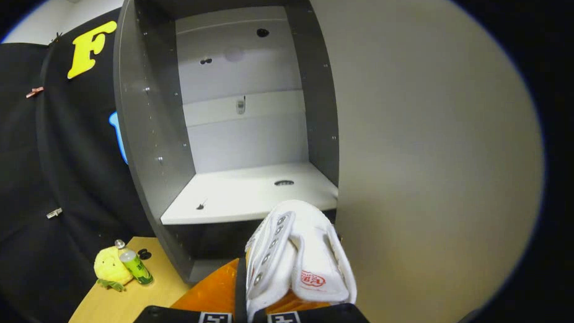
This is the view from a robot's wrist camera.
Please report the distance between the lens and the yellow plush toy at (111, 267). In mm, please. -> about 358mm
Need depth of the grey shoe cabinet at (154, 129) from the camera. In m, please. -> about 0.327m
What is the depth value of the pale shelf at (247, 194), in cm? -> about 39.6cm
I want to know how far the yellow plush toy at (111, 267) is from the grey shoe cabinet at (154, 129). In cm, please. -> about 52.4cm
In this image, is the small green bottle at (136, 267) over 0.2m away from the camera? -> yes
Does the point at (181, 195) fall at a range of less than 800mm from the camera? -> yes
